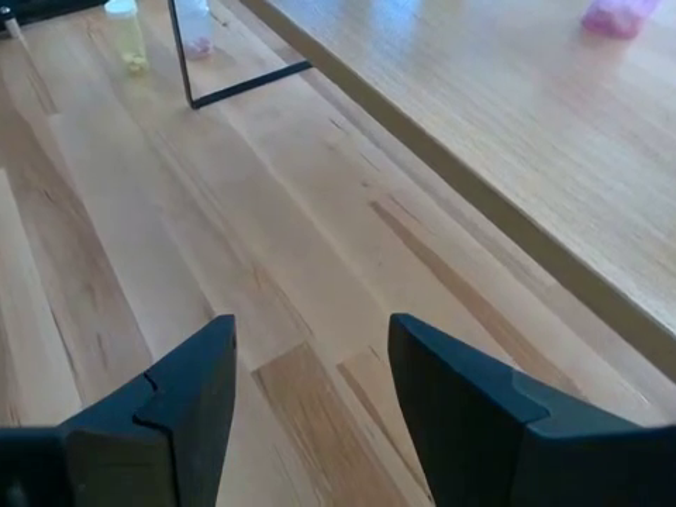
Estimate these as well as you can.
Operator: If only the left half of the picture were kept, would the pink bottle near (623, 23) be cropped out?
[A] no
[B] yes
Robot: [B]
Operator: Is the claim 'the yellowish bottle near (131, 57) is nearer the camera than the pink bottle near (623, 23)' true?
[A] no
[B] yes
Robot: [A]
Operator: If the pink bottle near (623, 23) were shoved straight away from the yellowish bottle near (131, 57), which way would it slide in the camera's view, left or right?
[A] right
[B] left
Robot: [A]
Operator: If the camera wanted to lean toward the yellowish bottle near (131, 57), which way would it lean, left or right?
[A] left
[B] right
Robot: [A]
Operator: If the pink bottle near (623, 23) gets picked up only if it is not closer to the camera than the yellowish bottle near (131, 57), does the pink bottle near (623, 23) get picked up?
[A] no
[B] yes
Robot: [A]
